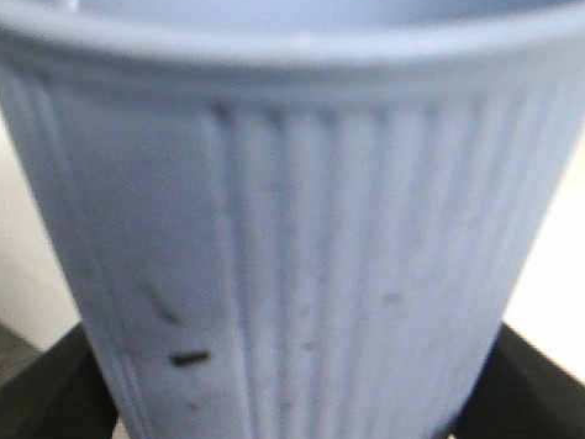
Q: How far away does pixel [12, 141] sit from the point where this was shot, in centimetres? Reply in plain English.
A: Measured from the camera, pixel [12, 141] is 6.4 centimeters away.
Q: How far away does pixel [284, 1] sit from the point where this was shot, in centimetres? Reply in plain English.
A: Measured from the camera, pixel [284, 1] is 10.4 centimeters away.
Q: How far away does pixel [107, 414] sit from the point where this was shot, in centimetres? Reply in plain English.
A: Measured from the camera, pixel [107, 414] is 8.4 centimeters away.
